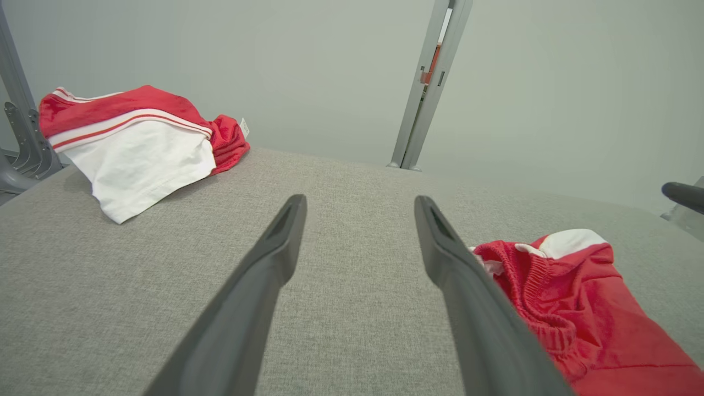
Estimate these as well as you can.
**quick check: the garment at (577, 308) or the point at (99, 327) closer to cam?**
point at (99, 327)

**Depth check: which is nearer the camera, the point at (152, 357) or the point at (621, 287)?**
point at (152, 357)

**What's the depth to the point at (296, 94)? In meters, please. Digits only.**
0.672

